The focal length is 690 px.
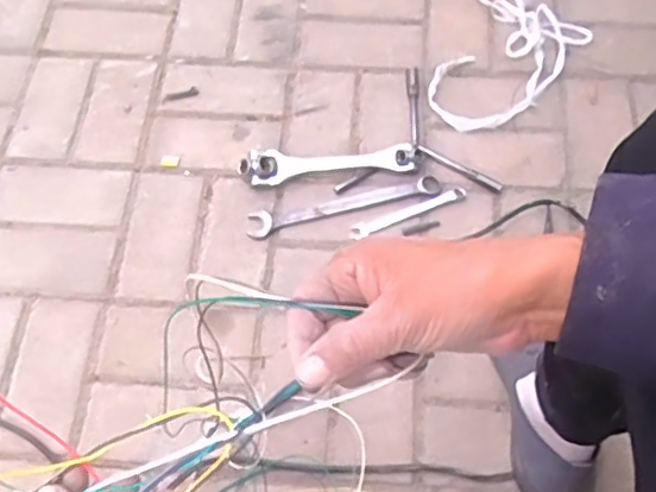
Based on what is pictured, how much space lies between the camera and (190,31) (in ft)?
3.571

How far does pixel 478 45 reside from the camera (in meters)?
1.064

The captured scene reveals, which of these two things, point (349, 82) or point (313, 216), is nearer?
point (313, 216)

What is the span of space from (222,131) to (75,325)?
0.345m

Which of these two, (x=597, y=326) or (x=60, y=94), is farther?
(x=60, y=94)

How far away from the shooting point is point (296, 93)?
103.9 centimetres

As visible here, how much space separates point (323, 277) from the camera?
35.2cm

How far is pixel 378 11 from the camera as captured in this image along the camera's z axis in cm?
111.0

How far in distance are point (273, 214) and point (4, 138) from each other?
421mm

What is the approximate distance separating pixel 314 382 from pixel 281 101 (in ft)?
2.479

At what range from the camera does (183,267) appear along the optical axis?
0.921 metres

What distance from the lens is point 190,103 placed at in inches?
40.72

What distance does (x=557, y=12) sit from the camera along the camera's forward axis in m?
1.087

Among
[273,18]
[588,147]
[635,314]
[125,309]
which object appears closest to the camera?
[635,314]

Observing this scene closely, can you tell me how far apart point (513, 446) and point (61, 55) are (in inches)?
34.22

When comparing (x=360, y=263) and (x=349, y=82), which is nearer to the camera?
(x=360, y=263)

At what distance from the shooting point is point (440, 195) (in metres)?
0.945

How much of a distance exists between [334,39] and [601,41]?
15.98 inches

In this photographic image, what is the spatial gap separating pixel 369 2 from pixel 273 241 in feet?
1.484

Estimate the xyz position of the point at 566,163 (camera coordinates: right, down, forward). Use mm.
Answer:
(335, -116, 975)

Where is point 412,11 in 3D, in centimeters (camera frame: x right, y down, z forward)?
(13.5, -37.3, 109.9)

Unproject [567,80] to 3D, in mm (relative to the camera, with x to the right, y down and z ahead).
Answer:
(355, -246, 1028)

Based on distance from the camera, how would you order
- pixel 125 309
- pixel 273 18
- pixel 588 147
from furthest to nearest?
1. pixel 273 18
2. pixel 588 147
3. pixel 125 309
